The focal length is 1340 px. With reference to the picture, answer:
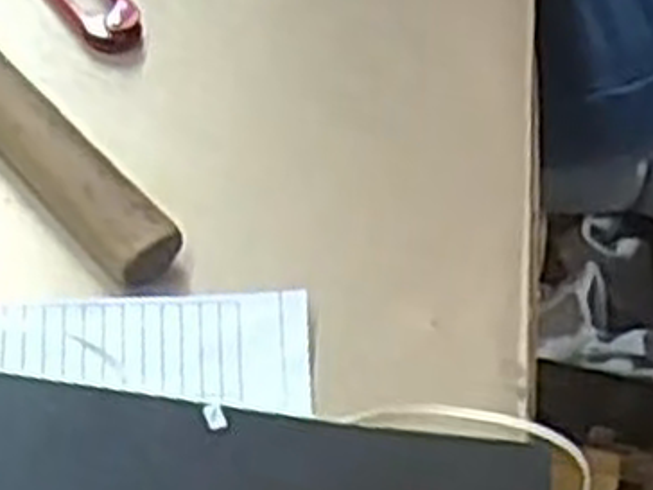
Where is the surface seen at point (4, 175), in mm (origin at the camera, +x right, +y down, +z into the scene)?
(-105, -23, 432)

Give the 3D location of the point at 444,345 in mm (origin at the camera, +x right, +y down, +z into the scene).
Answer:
(36, 32, 424)

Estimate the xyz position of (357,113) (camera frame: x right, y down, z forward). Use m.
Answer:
(0.011, -0.047, 0.487)

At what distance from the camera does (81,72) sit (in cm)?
47.3

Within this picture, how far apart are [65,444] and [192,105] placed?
0.15 m

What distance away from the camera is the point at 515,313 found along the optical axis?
0.44m

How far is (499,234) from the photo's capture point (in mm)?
461

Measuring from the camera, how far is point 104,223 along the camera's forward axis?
413 millimetres

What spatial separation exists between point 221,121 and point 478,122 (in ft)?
0.31

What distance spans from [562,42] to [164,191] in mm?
314

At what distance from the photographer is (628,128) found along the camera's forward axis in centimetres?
72.1

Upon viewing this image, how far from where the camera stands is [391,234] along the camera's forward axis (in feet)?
1.49

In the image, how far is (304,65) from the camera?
0.49 meters

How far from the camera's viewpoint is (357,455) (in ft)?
1.22

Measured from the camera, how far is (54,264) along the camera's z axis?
0.42m
